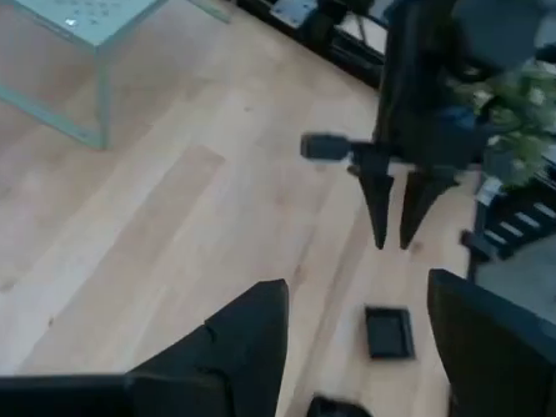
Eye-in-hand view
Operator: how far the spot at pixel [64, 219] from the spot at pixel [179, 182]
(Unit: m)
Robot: 0.124 metres
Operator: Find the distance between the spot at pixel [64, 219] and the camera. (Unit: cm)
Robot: 43.1 centimetres
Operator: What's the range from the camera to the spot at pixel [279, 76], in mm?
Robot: 635 millimetres
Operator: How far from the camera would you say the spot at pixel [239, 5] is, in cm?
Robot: 68.3 centimetres
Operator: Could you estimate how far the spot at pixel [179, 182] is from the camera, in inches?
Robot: 19.4 inches
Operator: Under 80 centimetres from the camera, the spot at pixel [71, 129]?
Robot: yes
